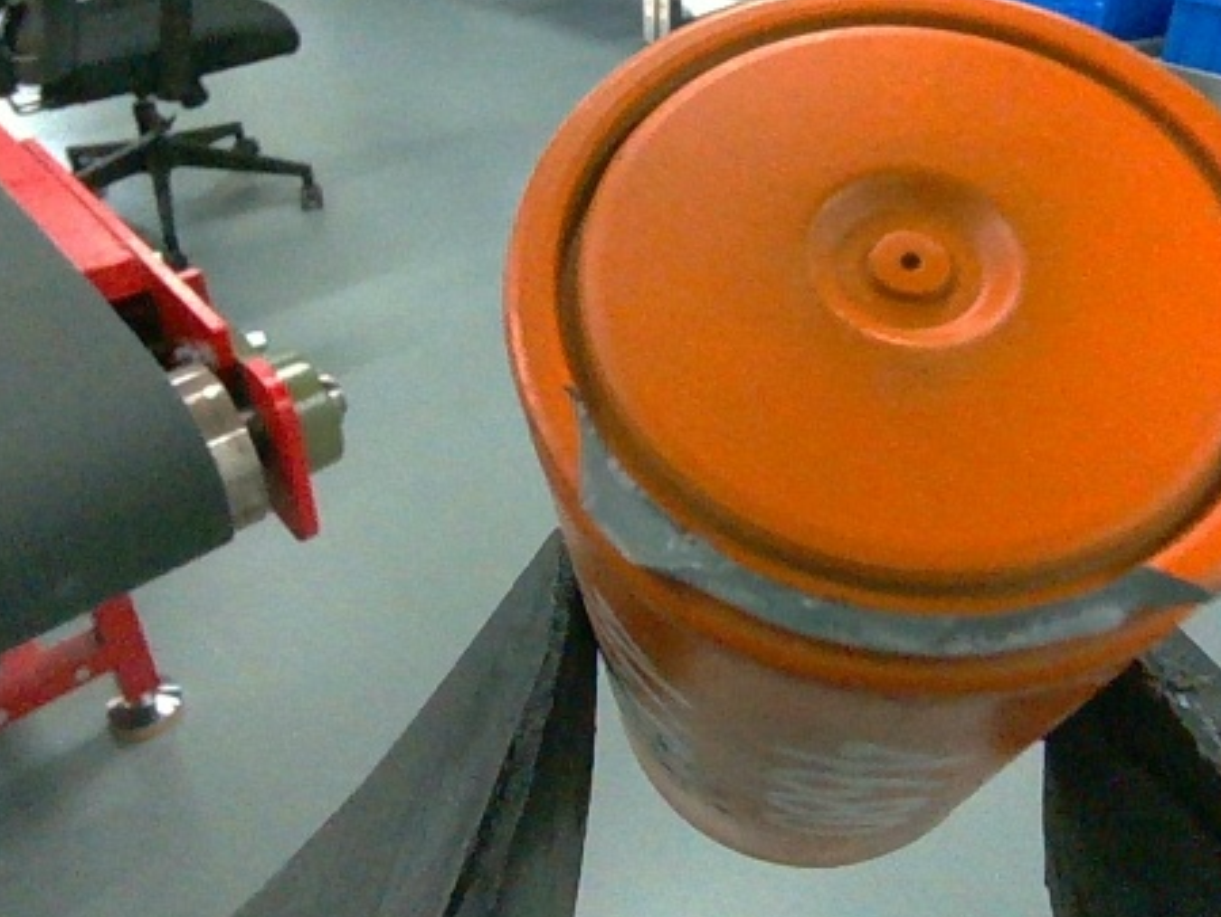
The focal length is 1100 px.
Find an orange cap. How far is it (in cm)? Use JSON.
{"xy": [915, 397], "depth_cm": 6.2}
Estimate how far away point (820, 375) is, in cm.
6.2
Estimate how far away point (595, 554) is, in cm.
6.3
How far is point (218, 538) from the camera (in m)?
0.504
